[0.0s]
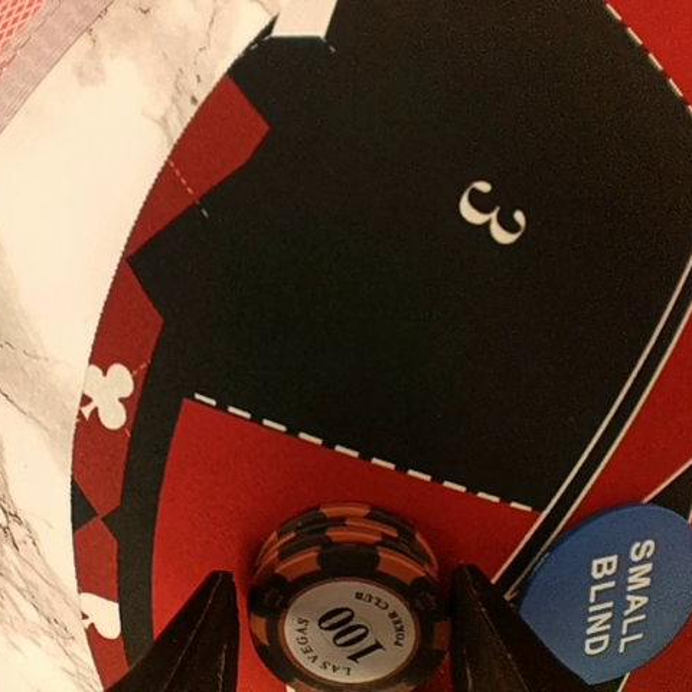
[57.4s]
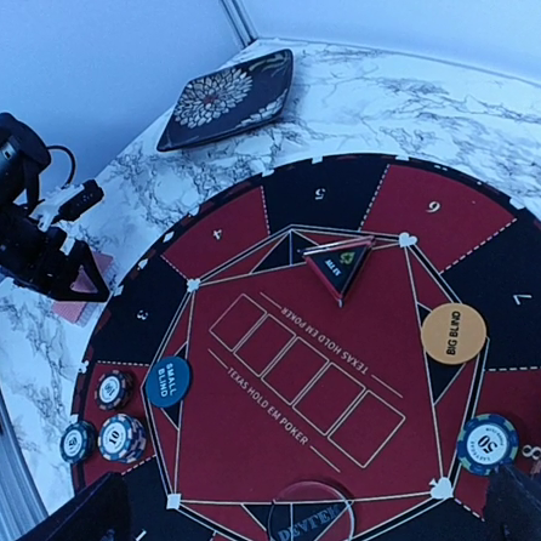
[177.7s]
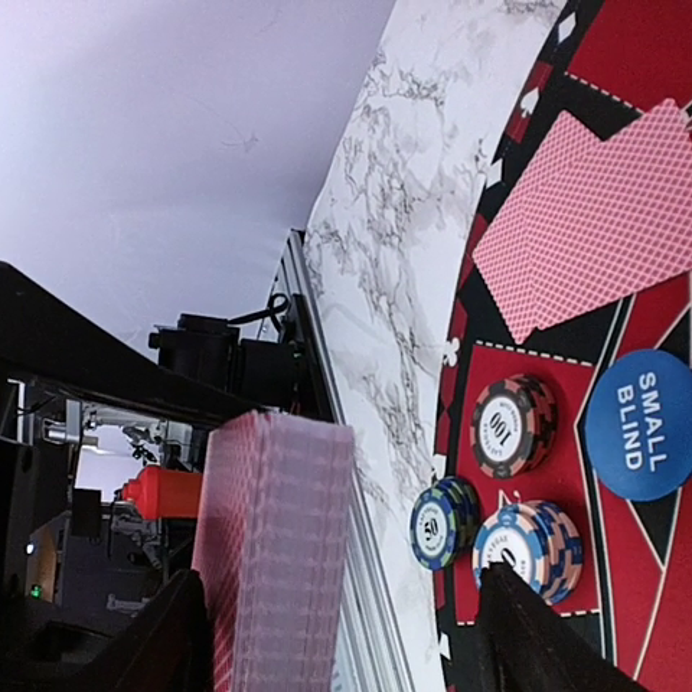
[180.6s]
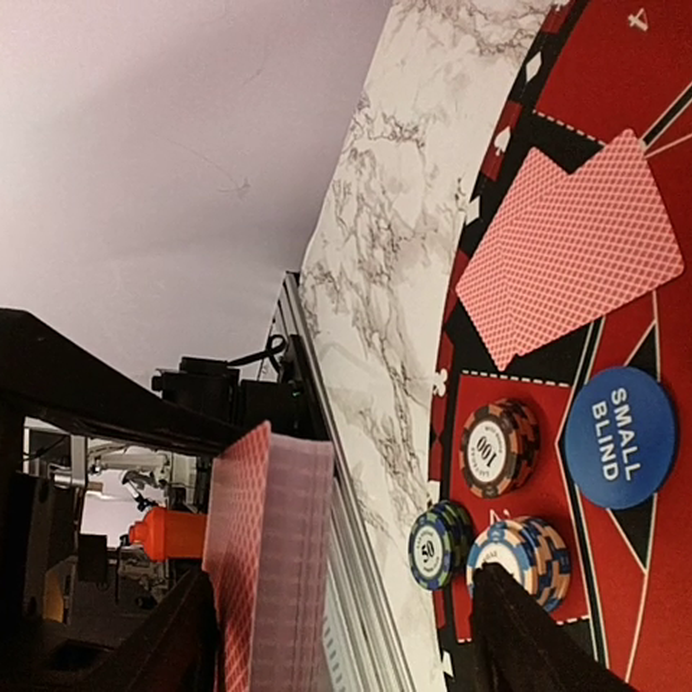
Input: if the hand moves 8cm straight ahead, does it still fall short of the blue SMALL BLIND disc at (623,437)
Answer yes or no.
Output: No.
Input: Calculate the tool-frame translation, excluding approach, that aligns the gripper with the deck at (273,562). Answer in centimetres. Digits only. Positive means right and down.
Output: [-1.2, -2.0]
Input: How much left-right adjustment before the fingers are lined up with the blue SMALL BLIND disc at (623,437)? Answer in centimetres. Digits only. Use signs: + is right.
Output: 9.4
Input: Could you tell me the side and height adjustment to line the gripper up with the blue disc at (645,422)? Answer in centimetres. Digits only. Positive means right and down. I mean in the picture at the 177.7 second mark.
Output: [9.6, -0.5]
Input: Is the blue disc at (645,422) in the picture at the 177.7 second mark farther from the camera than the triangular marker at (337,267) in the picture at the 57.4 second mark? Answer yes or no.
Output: No.
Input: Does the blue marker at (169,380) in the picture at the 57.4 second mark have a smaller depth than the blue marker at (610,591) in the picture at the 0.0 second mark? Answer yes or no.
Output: No.
